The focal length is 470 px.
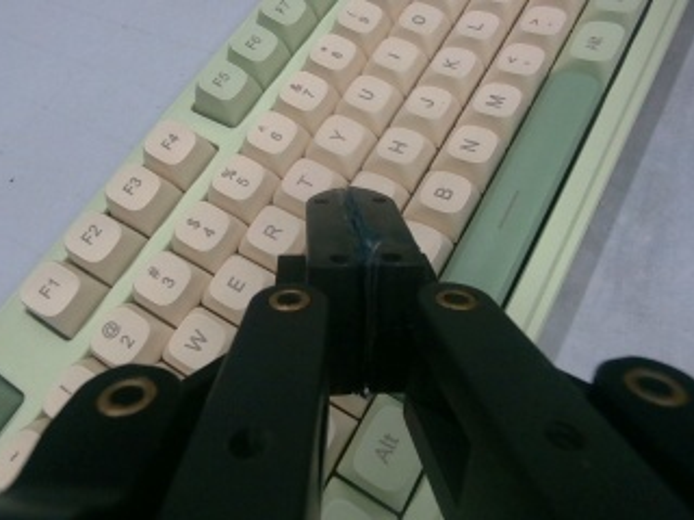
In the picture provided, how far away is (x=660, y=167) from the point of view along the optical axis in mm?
165

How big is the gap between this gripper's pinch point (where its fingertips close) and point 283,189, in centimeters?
4.1

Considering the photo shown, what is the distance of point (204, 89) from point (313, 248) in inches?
3.73

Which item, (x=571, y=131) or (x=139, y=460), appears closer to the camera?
(x=139, y=460)

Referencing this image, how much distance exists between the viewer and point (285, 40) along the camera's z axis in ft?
0.548

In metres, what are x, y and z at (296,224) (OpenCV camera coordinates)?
(-0.015, -0.010, 0.137)

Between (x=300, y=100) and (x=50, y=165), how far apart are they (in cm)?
12.7

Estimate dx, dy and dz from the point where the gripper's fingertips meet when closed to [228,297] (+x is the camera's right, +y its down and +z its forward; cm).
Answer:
(-3.2, 1.5, 2.1)

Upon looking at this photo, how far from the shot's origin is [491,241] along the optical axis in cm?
13.0

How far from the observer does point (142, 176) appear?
0.466ft

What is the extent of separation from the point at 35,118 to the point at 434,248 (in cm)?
20.5

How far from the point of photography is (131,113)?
21.0 cm

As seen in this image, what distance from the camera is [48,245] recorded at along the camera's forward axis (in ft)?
0.603

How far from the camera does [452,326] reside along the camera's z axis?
7.3 cm

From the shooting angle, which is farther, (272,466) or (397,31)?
(397,31)

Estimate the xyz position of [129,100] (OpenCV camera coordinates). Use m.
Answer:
(-0.102, -0.074, 0.214)

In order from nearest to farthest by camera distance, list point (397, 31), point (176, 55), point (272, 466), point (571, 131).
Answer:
1. point (272, 466)
2. point (571, 131)
3. point (397, 31)
4. point (176, 55)

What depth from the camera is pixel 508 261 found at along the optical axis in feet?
0.419

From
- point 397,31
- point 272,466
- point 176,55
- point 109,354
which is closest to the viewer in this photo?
point 272,466

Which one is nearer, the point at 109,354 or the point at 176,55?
the point at 109,354

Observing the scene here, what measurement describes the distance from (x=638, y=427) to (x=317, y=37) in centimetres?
15.7

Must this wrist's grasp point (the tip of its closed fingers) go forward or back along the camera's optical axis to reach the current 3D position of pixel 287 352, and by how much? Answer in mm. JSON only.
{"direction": "back", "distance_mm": 42}

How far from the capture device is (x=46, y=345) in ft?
0.433

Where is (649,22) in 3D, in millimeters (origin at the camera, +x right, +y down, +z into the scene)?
(103, -81, 165)

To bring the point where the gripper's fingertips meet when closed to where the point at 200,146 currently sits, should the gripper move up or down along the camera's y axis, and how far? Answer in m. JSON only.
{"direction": "up", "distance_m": 0.032}

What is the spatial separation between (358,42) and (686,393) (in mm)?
143

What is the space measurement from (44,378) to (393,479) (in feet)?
0.328
